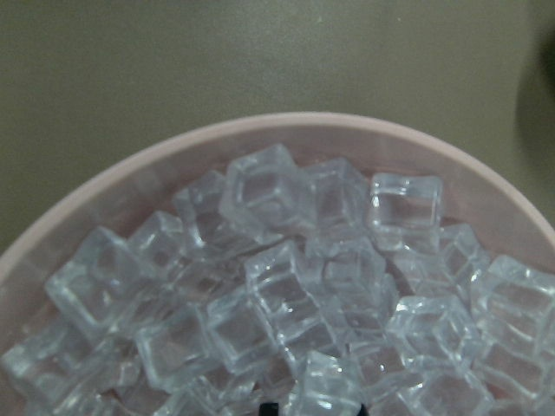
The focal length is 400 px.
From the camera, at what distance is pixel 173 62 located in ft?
0.637

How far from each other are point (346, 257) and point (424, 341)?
0.040 metres

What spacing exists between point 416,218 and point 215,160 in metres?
0.071

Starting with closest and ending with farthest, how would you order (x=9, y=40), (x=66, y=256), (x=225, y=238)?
(x=66, y=256) → (x=225, y=238) → (x=9, y=40)

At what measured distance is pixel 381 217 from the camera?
140mm

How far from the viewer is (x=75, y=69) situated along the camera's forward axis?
0.184 m

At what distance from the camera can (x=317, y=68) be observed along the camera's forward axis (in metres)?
0.211

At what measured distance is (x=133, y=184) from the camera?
104 millimetres

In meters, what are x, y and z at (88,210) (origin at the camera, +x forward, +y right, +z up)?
(0.099, -0.047, -0.001)

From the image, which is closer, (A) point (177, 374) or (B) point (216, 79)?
(A) point (177, 374)

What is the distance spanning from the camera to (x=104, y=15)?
18.7 centimetres

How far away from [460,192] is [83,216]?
4.44 inches

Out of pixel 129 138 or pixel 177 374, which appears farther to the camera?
pixel 129 138

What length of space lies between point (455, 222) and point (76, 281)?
12.8 cm

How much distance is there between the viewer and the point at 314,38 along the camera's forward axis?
0.691ft

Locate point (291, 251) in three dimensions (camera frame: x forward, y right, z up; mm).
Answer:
(147, 5, -17)

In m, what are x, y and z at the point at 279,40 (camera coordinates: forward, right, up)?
(0.206, 0.001, 0.086)

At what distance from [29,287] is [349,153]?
0.098 metres

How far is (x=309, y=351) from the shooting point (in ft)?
0.512

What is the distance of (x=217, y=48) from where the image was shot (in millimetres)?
199

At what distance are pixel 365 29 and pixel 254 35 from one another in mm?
62

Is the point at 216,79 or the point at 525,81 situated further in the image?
the point at 525,81

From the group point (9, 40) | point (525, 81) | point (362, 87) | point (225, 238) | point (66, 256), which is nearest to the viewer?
point (66, 256)
